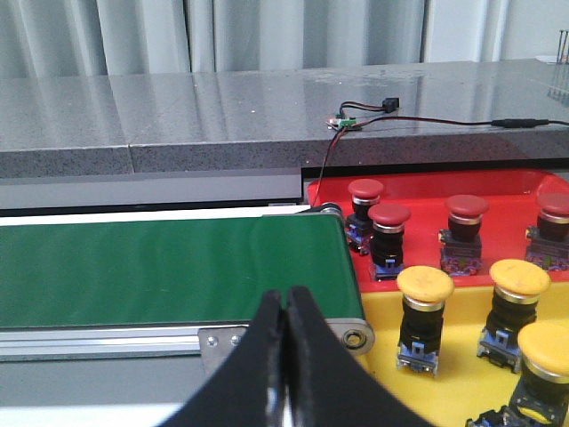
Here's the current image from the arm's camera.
* **the red tray at (418,190) depth estimate:** 23.5 inches.
* **depth gap the surface at (236,21) vs the surface at (256,196):** 19.9 inches.
* **the surface at (155,146) distance from viewpoint:** 22.1 inches.
* **depth of the surface at (516,237):** 19.7 inches.
* **proximity winner the surface at (486,226) vs the surface at (485,399):** The surface at (485,399).
